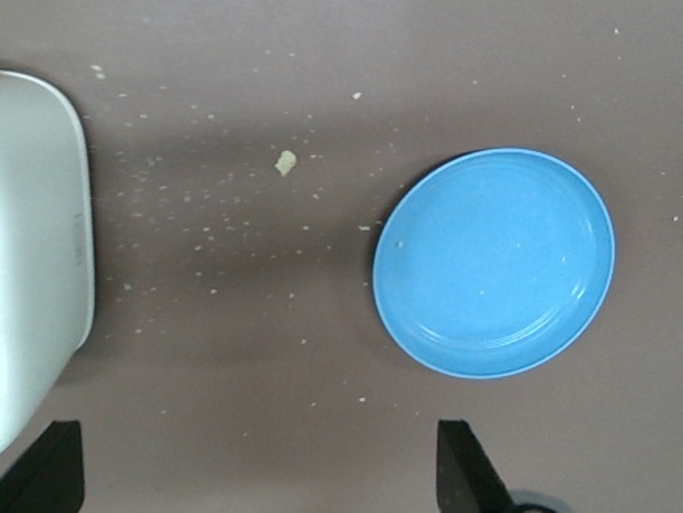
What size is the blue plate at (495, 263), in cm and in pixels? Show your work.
True size ≈ 19.9 cm
Edges: (405, 351), (581, 175)
Size in pixels = √((581 - 405)² + (351 - 175)²) = 249 px
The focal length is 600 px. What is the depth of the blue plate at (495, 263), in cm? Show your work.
Distance = focal length × true size / size in pixels = 600 × 19.9 / 249 = 48.0 cm
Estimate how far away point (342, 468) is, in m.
0.557
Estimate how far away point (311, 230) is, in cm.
49.1
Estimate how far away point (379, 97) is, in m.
0.465
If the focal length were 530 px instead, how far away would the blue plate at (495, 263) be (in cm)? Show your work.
Distance = focal length × true size / size in pixels = 530 × 19.9 / 249 = 42.4 cm
